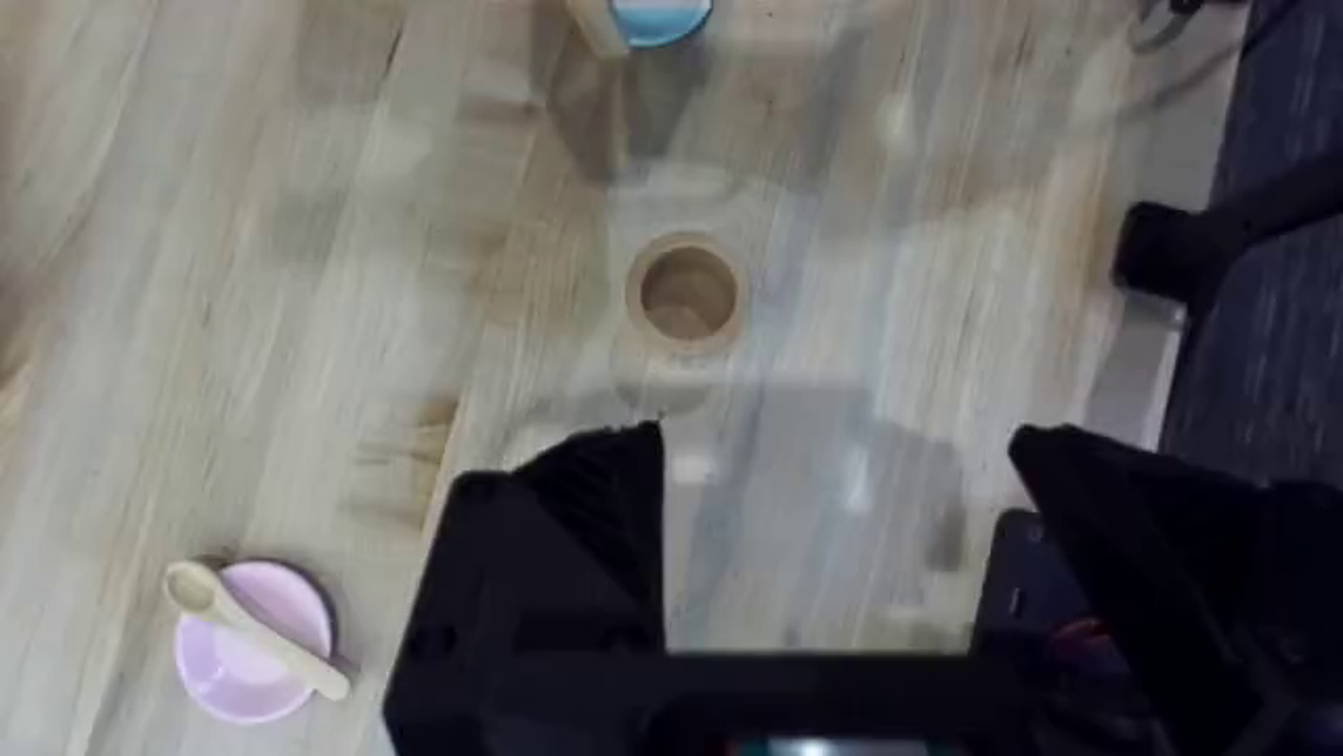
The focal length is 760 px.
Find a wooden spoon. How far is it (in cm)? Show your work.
Location: (259, 628)
Opposite edges: (167, 566), (335, 700)
Size in the image = √((335 − 167)² + (700 − 566)²) = 215 px
True size ≈ 10.7 cm
Distance = focal length × true size / size in the image = 760 × 10.7 / 215 = 37.8 cm
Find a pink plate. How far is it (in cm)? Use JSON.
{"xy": [278, 673], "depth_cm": 38.5}
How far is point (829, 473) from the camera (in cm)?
39.4
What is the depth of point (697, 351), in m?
0.348
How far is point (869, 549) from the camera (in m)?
0.390
